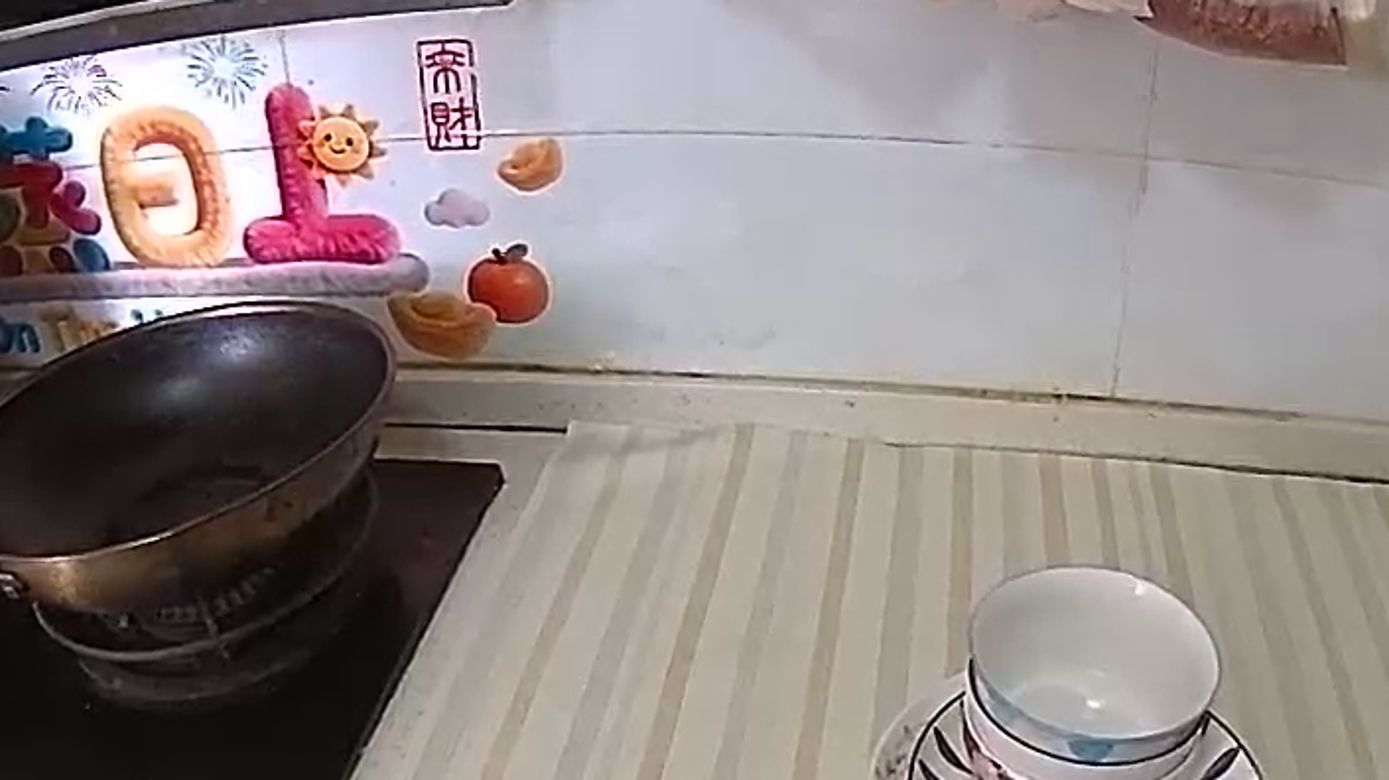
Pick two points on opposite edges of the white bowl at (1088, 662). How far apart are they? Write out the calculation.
True span: about 11.4 cm
Edge pixels: (972, 666), (1218, 666)
Apparent span = 1218 - 972 = 246 px
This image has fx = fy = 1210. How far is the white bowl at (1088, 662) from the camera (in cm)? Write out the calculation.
Depth = focal length * true span / apparent span = 1210 * 11.4 / 246 = 56.1 cm
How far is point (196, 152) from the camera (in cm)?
79.1
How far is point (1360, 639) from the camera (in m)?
0.72
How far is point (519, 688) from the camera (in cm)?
68.5
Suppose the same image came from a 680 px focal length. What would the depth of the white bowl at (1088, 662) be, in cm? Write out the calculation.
Depth = focal length * true span / apparent span = 680 * 11.4 / 246 = 31.5 cm
